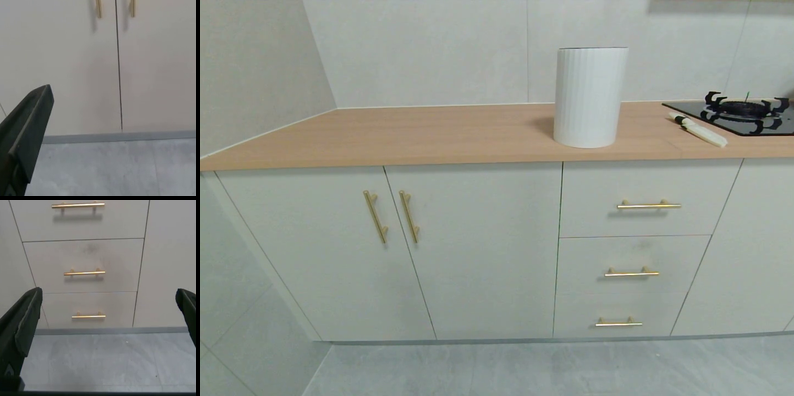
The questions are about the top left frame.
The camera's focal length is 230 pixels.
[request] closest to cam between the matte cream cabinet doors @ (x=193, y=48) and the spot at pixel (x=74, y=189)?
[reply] matte cream cabinet doors @ (x=193, y=48)
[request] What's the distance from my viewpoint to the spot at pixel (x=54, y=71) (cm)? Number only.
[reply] 71.8
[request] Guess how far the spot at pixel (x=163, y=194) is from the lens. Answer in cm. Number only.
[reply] 79.1
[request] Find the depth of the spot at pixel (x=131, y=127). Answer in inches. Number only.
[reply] 34.4
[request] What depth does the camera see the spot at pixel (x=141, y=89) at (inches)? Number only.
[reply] 29.5
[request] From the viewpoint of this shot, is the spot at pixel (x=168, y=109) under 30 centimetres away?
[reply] no
